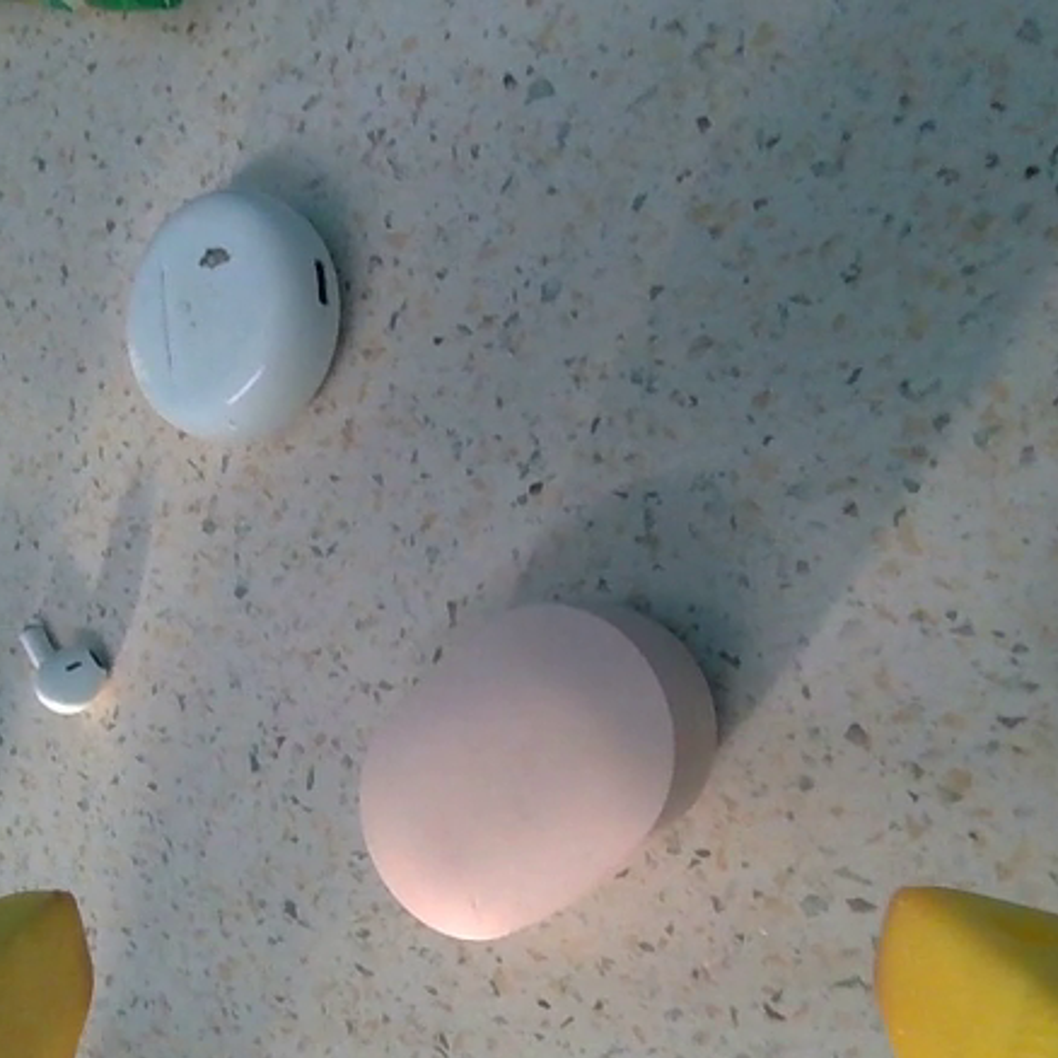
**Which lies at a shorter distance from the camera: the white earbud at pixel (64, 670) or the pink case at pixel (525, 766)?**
the pink case

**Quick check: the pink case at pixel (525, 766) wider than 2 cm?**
yes

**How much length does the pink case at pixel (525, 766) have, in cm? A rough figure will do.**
6 cm

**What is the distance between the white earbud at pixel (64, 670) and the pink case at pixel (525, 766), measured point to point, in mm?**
138 mm

